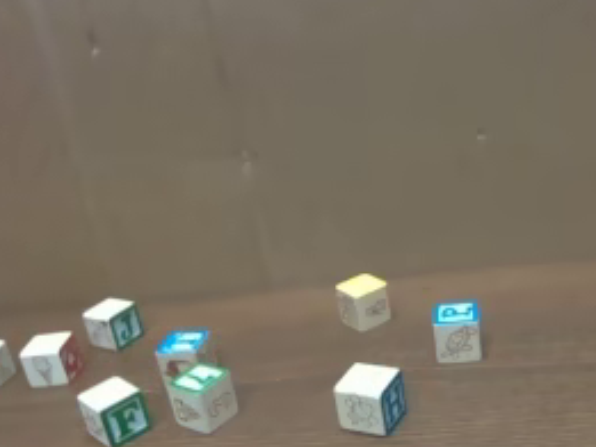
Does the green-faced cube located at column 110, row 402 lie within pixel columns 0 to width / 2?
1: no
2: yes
2
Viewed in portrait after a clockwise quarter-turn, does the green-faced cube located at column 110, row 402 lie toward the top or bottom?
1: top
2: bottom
1
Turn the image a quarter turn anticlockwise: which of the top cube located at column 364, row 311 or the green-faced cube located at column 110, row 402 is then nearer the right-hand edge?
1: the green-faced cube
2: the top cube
1
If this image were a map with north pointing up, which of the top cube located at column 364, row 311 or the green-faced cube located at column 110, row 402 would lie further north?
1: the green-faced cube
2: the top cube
2
